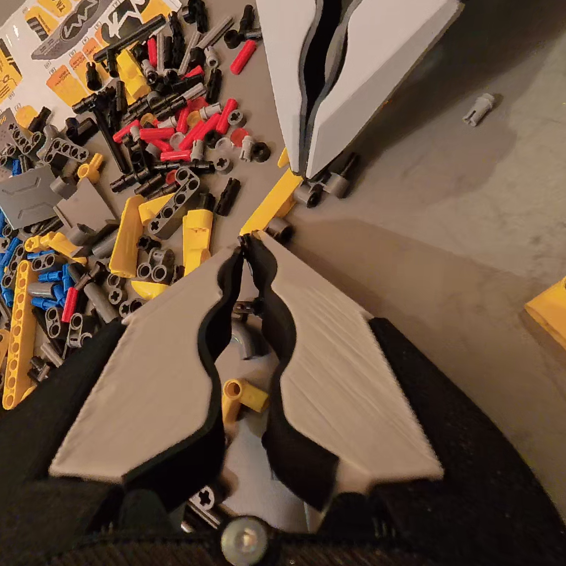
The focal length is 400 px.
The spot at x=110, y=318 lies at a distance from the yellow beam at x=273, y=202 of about 3.3 inches.
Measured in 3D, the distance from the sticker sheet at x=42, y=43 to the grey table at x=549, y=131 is 11.2 inches.
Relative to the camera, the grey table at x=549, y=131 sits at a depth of 5.4 inches.
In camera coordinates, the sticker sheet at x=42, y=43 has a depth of 9.7 inches.
